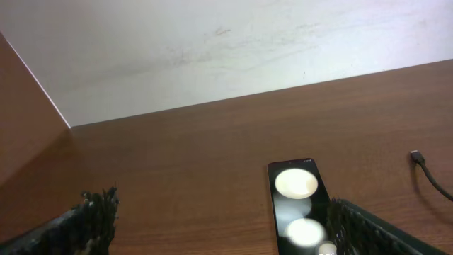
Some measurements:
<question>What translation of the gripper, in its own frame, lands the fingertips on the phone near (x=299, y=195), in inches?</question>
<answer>right: 3.7; down: 5.4; forward: 6.2</answer>
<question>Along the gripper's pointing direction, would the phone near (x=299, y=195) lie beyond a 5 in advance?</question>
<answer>Yes</answer>
